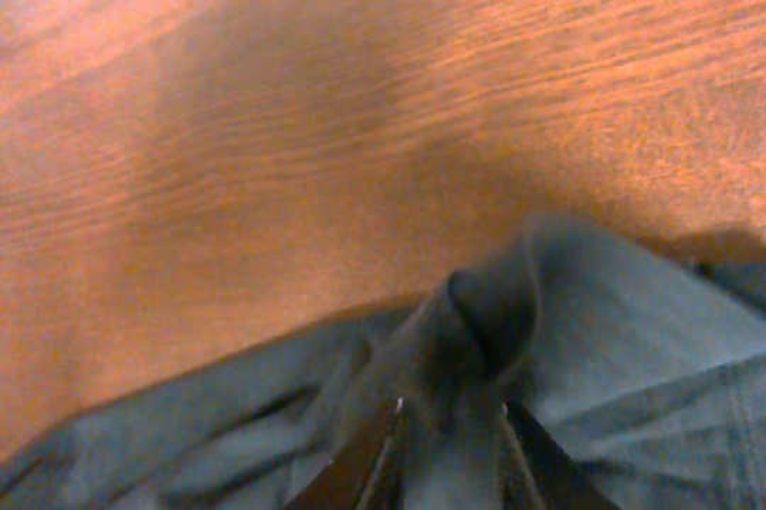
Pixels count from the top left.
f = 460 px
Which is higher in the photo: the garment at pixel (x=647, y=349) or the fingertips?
the garment at pixel (x=647, y=349)

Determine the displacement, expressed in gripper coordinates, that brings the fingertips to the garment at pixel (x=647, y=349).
0.065 metres to the right, 0.020 metres down and 0.053 metres forward

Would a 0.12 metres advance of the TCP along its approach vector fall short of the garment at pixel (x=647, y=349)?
no

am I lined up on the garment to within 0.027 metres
no

